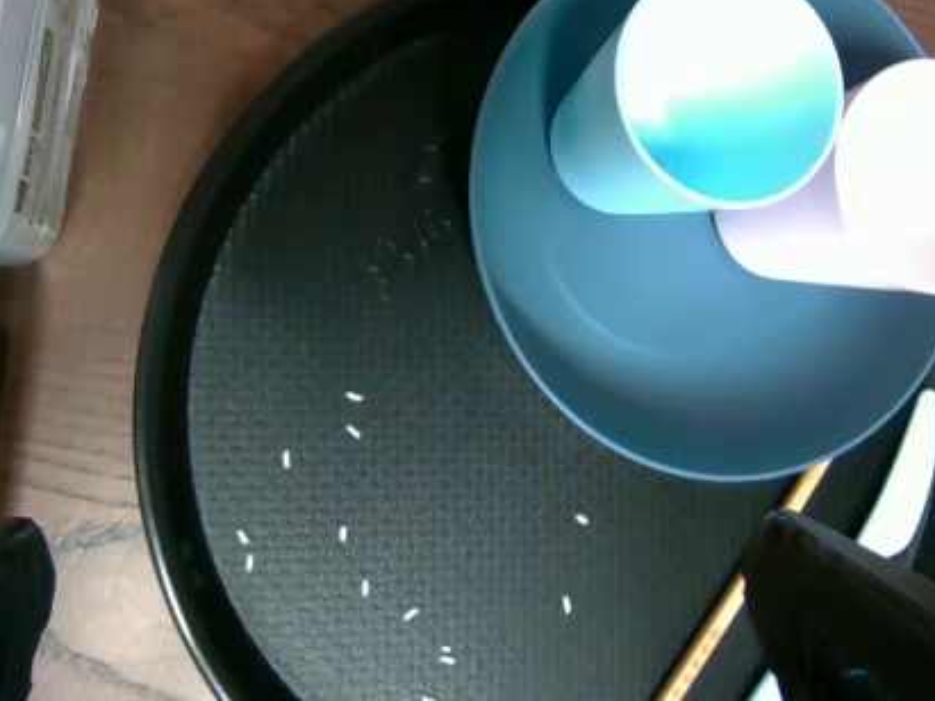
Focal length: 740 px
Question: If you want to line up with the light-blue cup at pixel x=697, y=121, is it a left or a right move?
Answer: Right

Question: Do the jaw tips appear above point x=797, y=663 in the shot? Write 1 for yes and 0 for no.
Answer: 1

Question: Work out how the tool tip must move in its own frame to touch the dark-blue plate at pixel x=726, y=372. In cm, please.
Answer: 13.5 cm to the right, 9.1 cm down, 18.8 cm forward

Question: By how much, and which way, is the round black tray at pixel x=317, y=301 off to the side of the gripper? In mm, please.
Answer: 32 mm to the left

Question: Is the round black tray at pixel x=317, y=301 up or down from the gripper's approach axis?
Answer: Down

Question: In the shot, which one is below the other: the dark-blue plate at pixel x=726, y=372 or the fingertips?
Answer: The fingertips

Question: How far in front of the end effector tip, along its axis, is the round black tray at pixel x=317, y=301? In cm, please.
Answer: Approx. 18.2 cm

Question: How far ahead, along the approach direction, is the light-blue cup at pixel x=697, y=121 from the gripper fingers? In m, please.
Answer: Approx. 0.197 m

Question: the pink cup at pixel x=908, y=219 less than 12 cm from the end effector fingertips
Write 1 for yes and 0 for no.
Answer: 0

